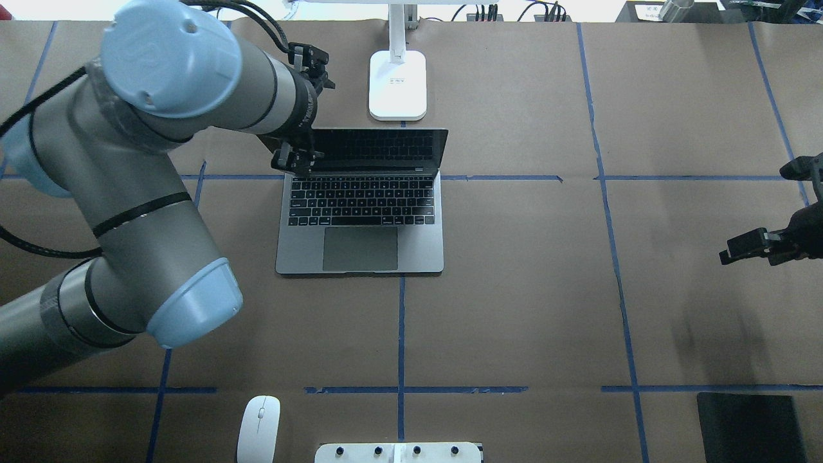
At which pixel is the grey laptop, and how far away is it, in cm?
(354, 199), 86.7 cm
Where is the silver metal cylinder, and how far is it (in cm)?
(672, 11), 107.5 cm
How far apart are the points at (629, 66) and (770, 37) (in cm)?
34.8
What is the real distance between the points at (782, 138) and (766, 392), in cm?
52.7
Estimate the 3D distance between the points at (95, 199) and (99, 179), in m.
0.015
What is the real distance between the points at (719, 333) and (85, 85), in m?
0.947
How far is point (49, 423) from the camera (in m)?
0.734
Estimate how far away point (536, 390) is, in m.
0.760
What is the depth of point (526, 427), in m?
0.737
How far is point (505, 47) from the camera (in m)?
1.015
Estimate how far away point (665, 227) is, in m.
0.863
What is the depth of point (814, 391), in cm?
76.3
